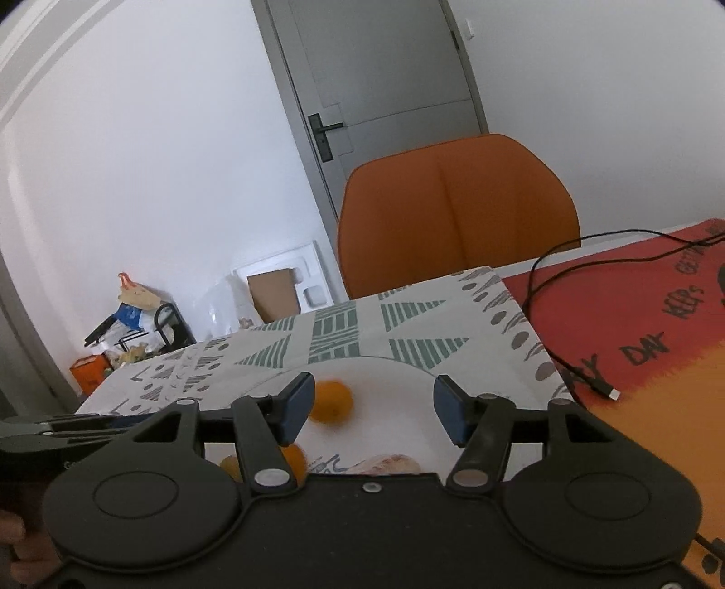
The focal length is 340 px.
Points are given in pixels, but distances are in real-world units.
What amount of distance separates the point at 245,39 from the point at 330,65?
0.470 m

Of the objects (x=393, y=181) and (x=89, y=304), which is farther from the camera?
(x=89, y=304)

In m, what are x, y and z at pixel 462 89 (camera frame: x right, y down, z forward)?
(0.424, -0.999, 1.343)

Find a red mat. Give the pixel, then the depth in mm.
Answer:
(635, 317), 257 mm

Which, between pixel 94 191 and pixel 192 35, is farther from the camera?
pixel 94 191

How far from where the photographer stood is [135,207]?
152.0cm

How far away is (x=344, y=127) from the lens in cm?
141.7

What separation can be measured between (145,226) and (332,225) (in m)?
1.089

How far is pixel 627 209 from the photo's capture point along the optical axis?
0.673 metres

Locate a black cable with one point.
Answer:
(567,363)

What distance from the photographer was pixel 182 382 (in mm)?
388

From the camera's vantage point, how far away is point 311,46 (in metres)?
1.232

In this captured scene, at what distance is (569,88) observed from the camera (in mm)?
703

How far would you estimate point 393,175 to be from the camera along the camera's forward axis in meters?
0.647

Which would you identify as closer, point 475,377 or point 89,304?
point 475,377

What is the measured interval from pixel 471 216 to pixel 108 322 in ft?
6.942

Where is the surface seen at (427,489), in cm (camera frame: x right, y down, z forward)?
(1.0, 3.4, 5.4)

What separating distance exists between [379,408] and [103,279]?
2277 mm

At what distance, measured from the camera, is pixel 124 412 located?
355 millimetres
